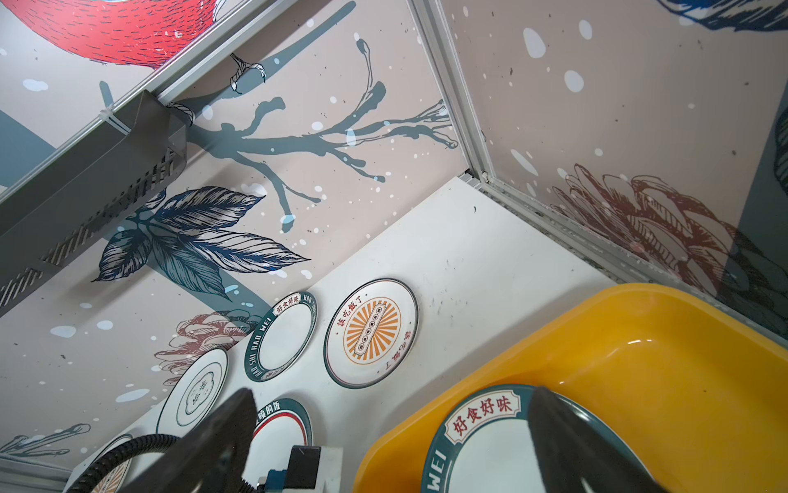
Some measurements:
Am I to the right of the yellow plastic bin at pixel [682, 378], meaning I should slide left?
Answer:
no
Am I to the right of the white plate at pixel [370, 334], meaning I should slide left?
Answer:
yes
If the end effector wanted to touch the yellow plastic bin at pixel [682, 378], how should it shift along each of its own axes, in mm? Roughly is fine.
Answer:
right: 252mm, then down: 118mm, then forward: 99mm
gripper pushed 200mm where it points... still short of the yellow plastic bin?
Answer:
no
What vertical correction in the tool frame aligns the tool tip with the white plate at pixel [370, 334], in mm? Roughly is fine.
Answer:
down: 252mm
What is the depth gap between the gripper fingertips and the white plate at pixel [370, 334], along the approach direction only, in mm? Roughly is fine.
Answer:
approx. 289mm
